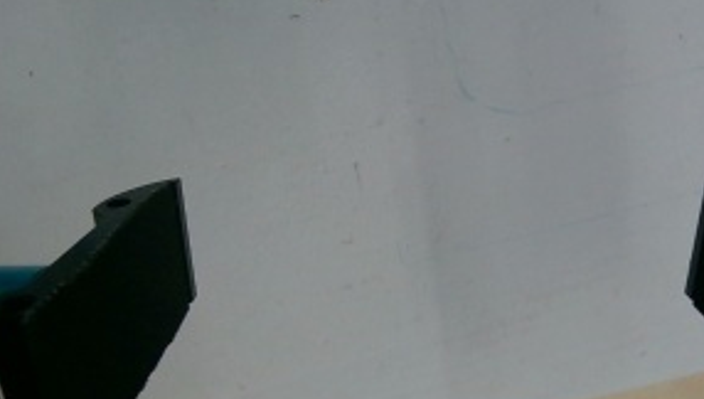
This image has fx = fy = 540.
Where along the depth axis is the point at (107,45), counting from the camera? 27.5 centimetres.
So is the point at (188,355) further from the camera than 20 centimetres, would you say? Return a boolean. True
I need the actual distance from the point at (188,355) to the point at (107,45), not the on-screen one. 18.2 centimetres.
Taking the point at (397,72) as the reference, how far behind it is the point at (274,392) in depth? 5.8 centimetres.
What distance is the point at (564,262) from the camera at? 31.5 centimetres.
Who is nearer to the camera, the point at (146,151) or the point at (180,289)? The point at (180,289).
